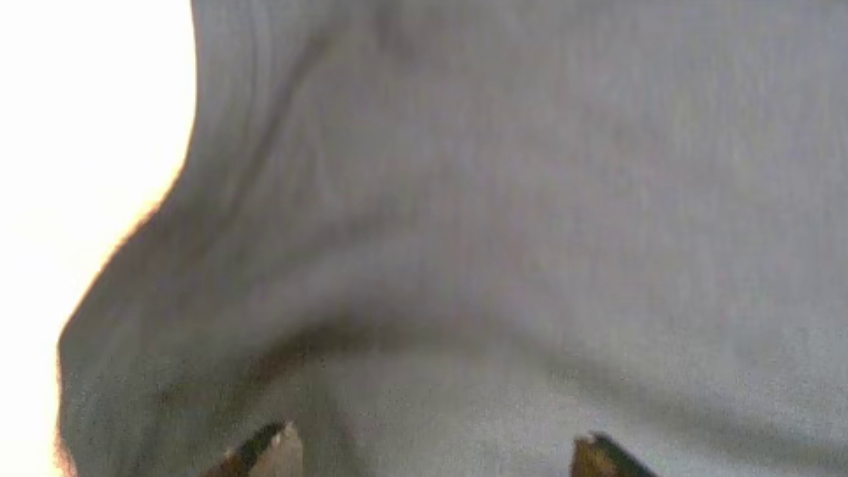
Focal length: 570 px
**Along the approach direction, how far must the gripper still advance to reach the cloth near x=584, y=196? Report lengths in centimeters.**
approx. 13.7 cm

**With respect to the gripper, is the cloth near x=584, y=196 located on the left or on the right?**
right

